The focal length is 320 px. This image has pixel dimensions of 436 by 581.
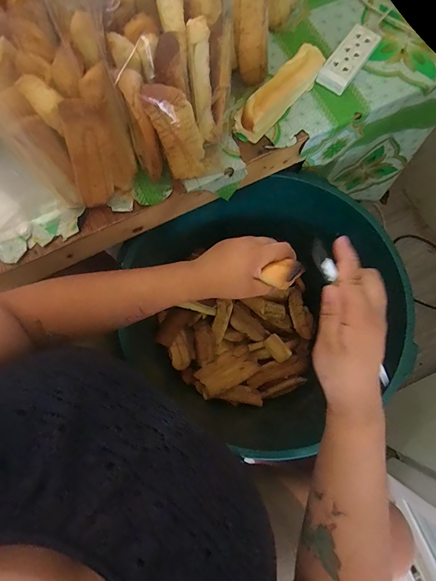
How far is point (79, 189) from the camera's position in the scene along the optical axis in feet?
1.249

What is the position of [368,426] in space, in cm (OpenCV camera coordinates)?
(12.4, 11.2, 26.5)

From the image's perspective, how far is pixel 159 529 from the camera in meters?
0.180

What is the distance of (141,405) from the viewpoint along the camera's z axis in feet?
0.791

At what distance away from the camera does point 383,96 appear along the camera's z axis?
0.466 metres

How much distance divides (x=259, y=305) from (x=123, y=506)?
0.603 m

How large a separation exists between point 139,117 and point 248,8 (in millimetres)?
198

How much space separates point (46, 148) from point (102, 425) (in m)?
0.283

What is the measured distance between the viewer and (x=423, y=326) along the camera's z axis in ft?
3.317

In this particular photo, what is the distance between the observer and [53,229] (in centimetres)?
40.8

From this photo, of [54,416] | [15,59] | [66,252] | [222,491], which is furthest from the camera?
[66,252]

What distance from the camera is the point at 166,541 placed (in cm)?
17.7

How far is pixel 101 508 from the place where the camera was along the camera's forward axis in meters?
0.173

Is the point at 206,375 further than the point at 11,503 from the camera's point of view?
Yes

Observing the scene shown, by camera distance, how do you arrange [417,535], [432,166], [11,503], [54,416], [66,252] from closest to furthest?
[11,503]
[54,416]
[66,252]
[417,535]
[432,166]

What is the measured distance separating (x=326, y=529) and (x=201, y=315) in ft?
1.656

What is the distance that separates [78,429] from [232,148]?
0.381m

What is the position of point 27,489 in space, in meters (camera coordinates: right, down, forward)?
(-0.095, 0.100, 0.161)

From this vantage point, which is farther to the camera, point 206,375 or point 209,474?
point 206,375

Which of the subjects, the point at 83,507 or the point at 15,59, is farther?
the point at 15,59

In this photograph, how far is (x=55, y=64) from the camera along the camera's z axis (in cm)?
29.4

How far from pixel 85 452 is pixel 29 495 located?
3.3 centimetres

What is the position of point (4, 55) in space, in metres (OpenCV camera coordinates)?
(-0.192, -0.212, 0.291)
